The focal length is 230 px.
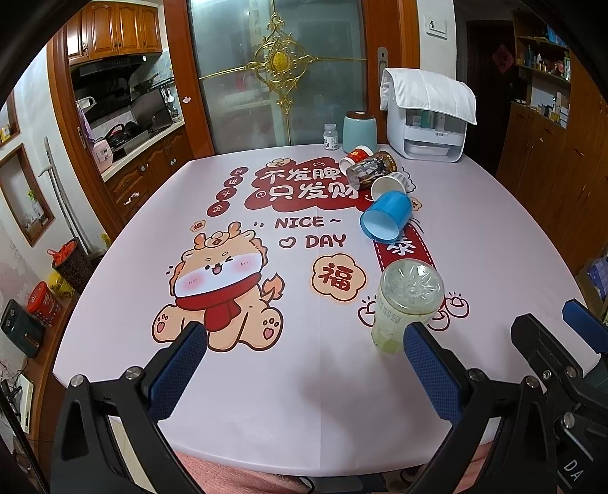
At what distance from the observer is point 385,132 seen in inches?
28.55

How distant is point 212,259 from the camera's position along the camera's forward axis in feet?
1.302

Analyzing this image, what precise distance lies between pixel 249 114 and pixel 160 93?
173.0 cm

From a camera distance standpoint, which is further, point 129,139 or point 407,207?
point 129,139

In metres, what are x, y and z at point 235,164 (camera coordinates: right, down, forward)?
(-0.220, -0.306, 0.704)

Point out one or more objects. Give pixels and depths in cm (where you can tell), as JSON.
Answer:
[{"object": "red cup", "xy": [355, 156], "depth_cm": 53.7}, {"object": "dark printed cup", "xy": [371, 169], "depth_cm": 48.0}, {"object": "blue cup", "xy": [386, 222], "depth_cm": 35.9}, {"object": "small white bottle", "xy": [331, 137], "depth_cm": 69.3}, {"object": "cloth", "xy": [429, 92], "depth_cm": 47.0}, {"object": "clear plastic cup", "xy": [407, 304]}]

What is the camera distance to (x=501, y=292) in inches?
11.28

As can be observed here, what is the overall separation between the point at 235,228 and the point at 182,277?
5.72 inches

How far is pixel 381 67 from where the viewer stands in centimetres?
57.5

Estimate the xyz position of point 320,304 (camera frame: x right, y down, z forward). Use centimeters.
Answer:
(2.5, 6.4, 31.6)

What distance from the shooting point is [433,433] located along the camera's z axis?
6.83 inches

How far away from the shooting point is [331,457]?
6.89 inches

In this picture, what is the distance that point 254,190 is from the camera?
560 mm

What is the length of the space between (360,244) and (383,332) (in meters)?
0.193

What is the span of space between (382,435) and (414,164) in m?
0.697

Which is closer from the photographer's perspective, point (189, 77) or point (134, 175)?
point (189, 77)

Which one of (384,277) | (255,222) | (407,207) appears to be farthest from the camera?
(255,222)

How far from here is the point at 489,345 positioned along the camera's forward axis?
232 mm
